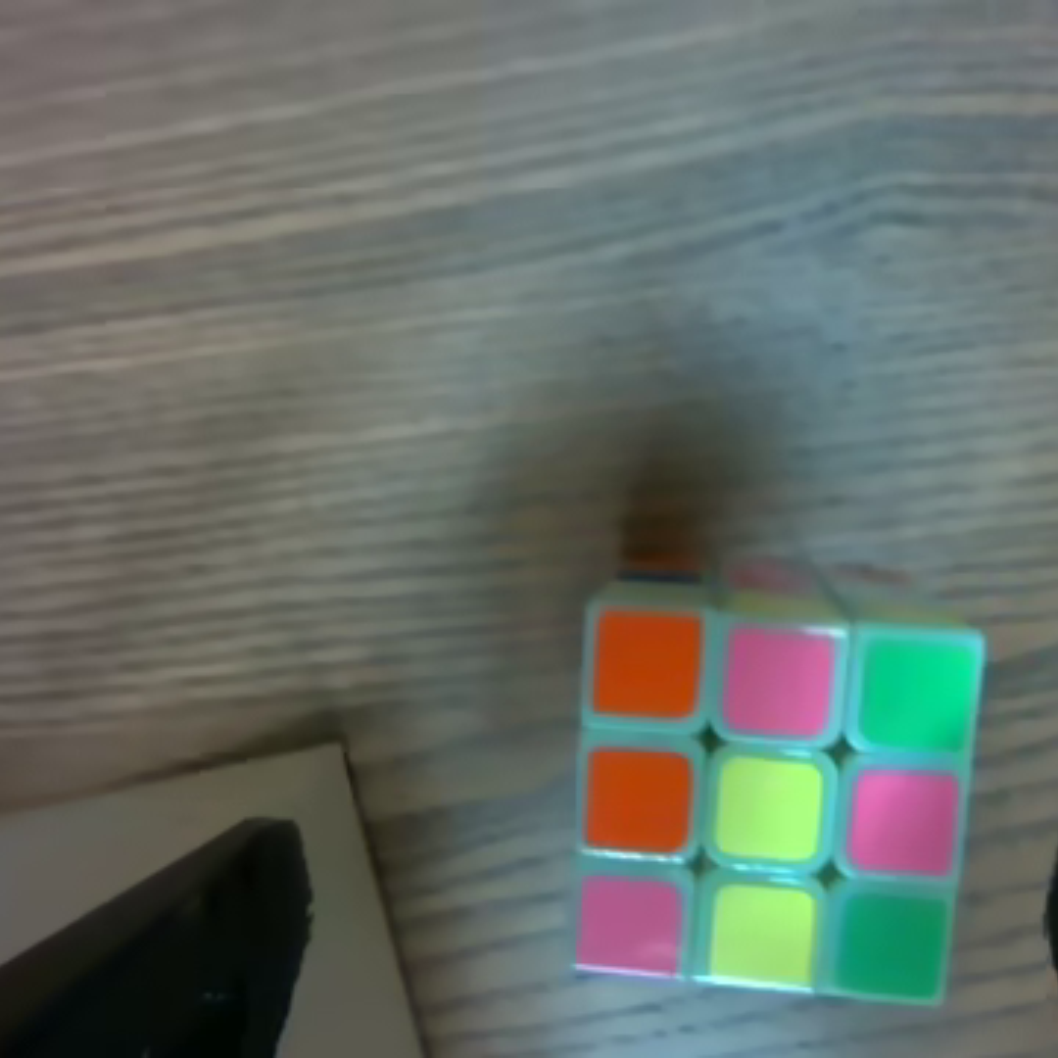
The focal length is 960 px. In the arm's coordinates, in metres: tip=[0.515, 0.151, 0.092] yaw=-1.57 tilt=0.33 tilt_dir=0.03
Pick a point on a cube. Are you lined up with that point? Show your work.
Cube: pixel (765, 809)
Spot straight below the gripper: (664, 745)
Error right in the image ≈ 0.014 m
Error up in the image ≈ -0.009 m
Image right, in the arm's axes = (cos(yaw), sin(yaw)) = (cos(-1.57), sin(-1.57)) = (0.001, -1.000)
Image up, in the arm's axes = (-sin(yaw), cos(yaw)) = (1.000, 0.001)
Move = error right * image right + error up * image up = 0.014 * (0.001, -1.000) + (-0.009) * (1.000, 0.001) = (-0.009, -0.014) m
Target = tip + move = (0.515, 0.151) + (-0.009, -0.014) = (0.506, 0.137) m
Length of the move = sqrt((-0.009)^2 + (-0.014)^2) = 0.017 m
Lined up (within 0.02 m)? 0.017 < 0.02, so yes
